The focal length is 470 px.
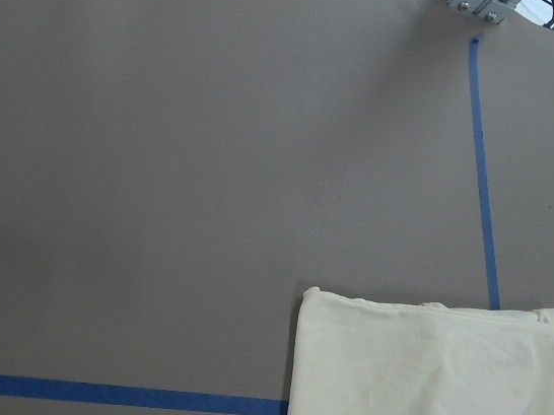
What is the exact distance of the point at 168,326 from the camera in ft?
0.91

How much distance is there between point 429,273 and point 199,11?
26.4 cm

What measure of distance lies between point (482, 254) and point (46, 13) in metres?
0.37

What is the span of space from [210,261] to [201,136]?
8.9 centimetres

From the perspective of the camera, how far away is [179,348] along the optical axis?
10.81 inches

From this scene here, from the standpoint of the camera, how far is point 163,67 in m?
0.34

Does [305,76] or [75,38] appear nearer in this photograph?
[75,38]

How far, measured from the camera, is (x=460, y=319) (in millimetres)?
348

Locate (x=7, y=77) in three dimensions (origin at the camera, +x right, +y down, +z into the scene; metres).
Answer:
(-0.169, -0.081, 0.292)

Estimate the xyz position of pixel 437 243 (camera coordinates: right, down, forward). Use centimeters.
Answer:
(12.4, 2.8, 37.0)

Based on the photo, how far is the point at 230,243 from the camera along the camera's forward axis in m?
0.31

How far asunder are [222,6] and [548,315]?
1.161 ft

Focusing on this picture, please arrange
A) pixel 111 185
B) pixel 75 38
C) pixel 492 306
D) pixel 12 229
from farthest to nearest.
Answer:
pixel 492 306, pixel 75 38, pixel 111 185, pixel 12 229

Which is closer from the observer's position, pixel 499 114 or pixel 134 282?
pixel 134 282

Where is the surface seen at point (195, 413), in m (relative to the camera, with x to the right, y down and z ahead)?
(-0.047, 0.118, 0.266)

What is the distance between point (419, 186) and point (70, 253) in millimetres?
263

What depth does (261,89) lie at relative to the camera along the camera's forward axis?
1.178 ft

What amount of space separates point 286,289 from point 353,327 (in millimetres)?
52

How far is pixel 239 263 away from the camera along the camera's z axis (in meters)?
0.31

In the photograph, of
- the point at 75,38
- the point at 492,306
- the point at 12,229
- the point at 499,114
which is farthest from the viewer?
the point at 499,114

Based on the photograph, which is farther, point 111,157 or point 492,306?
point 492,306

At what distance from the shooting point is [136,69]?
327mm

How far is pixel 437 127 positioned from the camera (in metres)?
0.41
